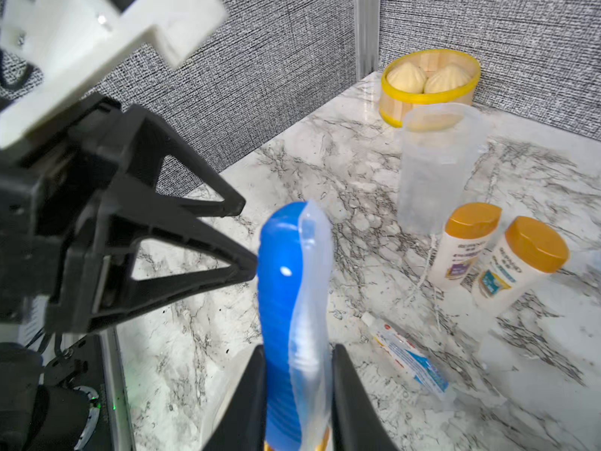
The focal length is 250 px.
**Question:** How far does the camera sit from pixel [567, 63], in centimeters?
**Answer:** 37.7 centimeters

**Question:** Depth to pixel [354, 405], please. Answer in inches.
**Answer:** 2.6 inches

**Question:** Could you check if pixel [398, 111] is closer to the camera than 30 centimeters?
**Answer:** nope

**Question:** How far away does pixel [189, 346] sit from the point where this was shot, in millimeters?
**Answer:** 331 millimeters

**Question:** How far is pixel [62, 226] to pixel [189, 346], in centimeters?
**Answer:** 28.8 centimeters

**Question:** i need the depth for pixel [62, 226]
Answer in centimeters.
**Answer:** 9.0 centimeters

